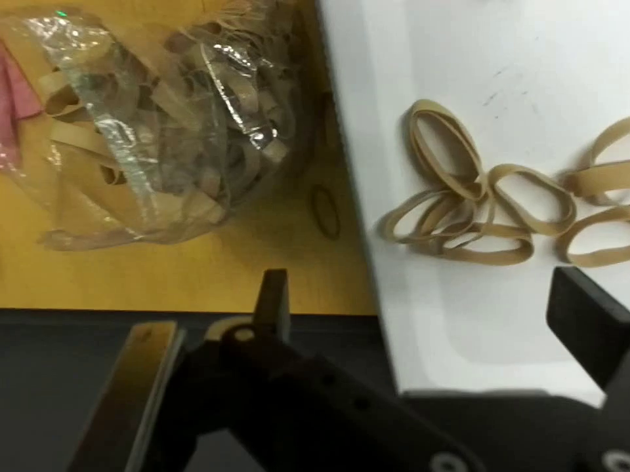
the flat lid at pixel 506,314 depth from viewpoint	12.3 in
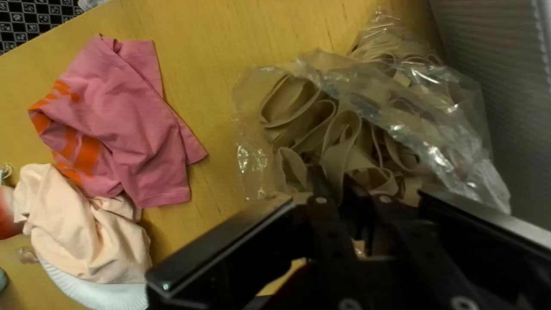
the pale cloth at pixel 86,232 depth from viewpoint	16.2 in
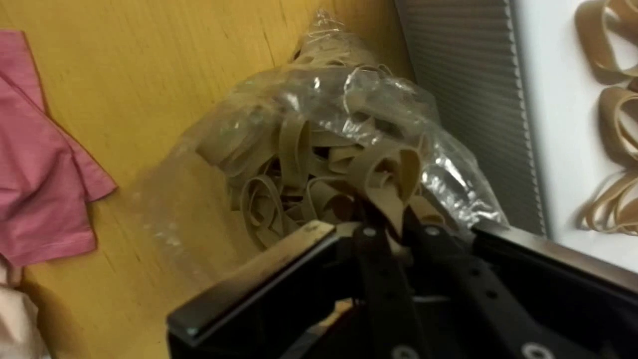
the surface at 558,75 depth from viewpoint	7.3 in
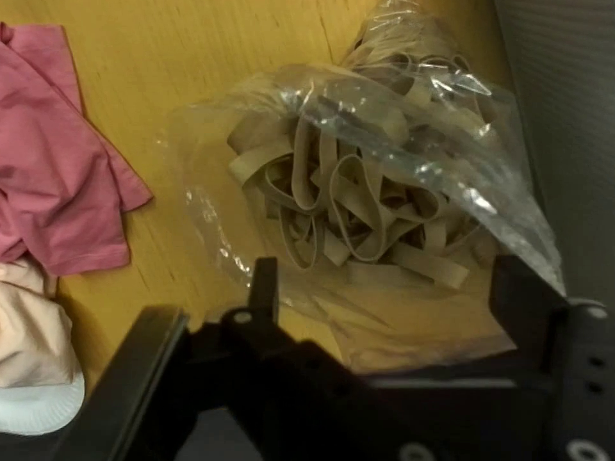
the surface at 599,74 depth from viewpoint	8.7 in
